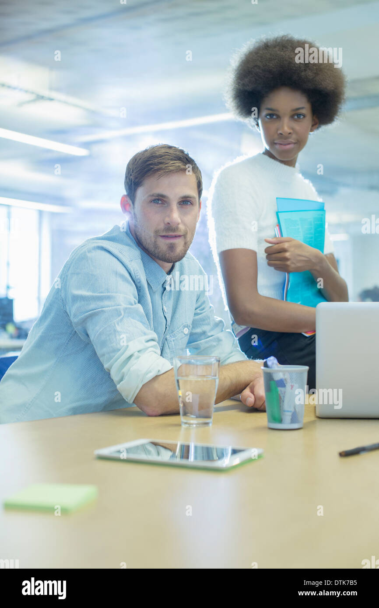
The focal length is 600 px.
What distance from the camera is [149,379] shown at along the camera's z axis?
1168mm

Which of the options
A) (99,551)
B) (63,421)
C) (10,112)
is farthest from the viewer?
(10,112)

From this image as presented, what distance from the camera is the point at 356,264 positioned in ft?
34.5

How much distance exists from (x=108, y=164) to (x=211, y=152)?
4.18 ft

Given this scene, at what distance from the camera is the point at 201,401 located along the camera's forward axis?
1.01m

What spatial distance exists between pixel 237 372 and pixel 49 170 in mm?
6840

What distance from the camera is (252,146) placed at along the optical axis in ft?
21.6

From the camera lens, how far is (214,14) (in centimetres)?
415

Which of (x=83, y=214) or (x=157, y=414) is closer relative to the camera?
(x=157, y=414)

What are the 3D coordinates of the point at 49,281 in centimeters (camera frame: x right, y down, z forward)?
(-209, -34, 896)

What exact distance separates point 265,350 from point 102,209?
5.95 metres

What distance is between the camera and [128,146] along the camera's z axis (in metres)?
6.62

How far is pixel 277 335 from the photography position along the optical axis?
1.73 meters

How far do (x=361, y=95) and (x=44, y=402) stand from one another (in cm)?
512

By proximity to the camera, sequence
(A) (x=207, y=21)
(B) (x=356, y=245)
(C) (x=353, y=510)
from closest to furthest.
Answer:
(C) (x=353, y=510), (A) (x=207, y=21), (B) (x=356, y=245)

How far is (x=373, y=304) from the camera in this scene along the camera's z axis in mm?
1067

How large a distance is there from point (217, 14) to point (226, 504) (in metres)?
4.20

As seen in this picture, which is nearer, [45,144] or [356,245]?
[45,144]

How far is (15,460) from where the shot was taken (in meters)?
0.77

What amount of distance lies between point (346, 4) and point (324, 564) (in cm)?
422

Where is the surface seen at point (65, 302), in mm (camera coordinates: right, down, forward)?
(-291, -5, 1414)

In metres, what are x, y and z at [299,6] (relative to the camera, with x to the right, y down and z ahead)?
(0.73, -1.99, 4.02)

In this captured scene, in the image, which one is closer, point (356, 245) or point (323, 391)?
point (323, 391)
